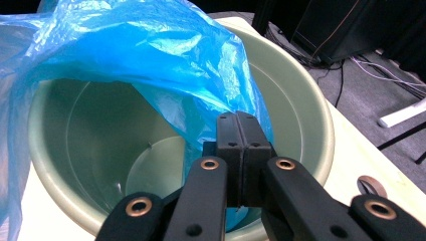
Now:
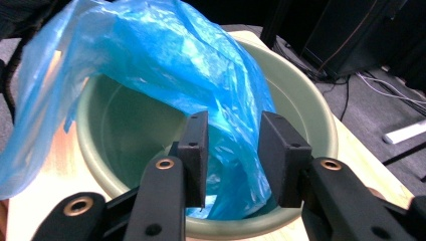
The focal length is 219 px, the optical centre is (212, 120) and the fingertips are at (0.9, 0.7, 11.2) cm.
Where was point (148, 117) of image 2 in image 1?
[125, 116]
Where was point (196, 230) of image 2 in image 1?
out of view
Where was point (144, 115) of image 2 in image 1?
[120, 113]
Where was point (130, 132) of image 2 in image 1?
[104, 132]
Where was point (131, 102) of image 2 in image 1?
[103, 101]
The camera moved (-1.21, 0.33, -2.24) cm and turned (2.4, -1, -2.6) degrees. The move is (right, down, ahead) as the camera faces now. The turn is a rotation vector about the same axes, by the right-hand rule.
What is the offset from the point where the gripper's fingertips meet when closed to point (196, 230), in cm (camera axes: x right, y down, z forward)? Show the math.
Same point in image 1: out of view, so can't triangulate
Depth by eye ≈ 12.2 cm
Right of the camera = (x - centre x) × depth / focal length = (196 - 212) × 12.2 / 219 = -0.9 cm
Down from the camera = (y - centre y) × depth / focal length = (230 - 120) × 12.2 / 219 = 6.1 cm
Offset = (right, down, depth) - fingertips = (-0.9, 6.1, 12.2) - (0.9, 0.7, 11.2) = (-1.8, 5.4, 1.0) cm
Would the fingertips close on that exact spot? no
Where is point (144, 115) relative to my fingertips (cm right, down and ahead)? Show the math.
Same point in image 1: (120, 113)
Lens distortion: small
Without the rotation = (120, 113) rotated by (-2.4, 1, 2.6) degrees = (125, 118)
Shift in x = 125 - 144 = -19 px
Pixels from centre = 125 - 212 = -87 px
Depth = (focal length × move right - pixels from centre × move ahead) / shift = (219 × (-1.21) - (-87) × (-2.24)) / (-19) = (-264.99 - 194.88) / (-19) = -459.87 / (-19) = 24.2 cm
Right of the camera = (x - centre x) × depth / focal length = (144 - 212) × 24.2 / 219 = -7.5 cm
Down from the camera = (y - centre y) × depth / focal length = (115 - 120) × 24.2 / 219 = -0.6 cm
Offset = (right, down, depth) - fingertips = (-7.5, -0.6, 24.2) - (0.9, 0.7, 11.2) = (-8.4, -1.3, 13.0) cm
Would the fingertips close on that exact spot? no
